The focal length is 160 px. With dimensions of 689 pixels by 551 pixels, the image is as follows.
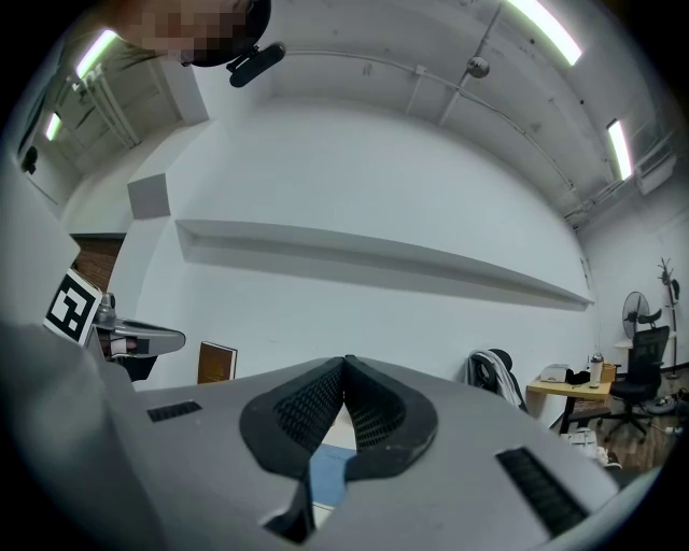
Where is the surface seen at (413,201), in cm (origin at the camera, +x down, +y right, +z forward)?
(-34.6, 32.1, 68.8)

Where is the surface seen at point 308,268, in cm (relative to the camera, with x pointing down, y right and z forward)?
(-3.2, -15.8, 69.3)

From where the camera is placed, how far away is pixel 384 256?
0.74m

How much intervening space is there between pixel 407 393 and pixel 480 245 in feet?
3.01

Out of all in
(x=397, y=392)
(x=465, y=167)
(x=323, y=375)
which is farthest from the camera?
(x=465, y=167)

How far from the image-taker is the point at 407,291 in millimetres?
718

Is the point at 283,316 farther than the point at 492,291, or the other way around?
the point at 492,291

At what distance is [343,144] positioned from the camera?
0.78 metres

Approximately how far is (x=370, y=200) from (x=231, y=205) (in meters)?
0.59

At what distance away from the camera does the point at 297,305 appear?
0.64 m

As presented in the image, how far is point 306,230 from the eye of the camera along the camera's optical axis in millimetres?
595

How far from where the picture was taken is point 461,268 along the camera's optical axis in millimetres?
757

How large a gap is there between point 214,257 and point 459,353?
1.27m

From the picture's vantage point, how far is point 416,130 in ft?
3.23

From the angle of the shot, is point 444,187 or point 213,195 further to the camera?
point 444,187

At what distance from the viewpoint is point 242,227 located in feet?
1.97

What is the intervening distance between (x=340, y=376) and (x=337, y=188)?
27.92 inches
